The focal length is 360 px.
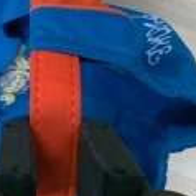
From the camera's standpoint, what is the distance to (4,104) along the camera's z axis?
0.969ft

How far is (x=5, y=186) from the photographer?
0.07 meters

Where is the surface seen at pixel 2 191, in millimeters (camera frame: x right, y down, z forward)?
(-20, 20, 73)

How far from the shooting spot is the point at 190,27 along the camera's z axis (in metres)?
0.29

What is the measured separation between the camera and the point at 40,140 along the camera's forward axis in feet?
0.37

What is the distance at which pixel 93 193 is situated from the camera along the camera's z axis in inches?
3.41

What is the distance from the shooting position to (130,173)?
78mm

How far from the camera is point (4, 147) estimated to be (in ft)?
0.28

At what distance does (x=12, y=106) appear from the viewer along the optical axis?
0.964 feet

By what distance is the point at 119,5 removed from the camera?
28.9cm
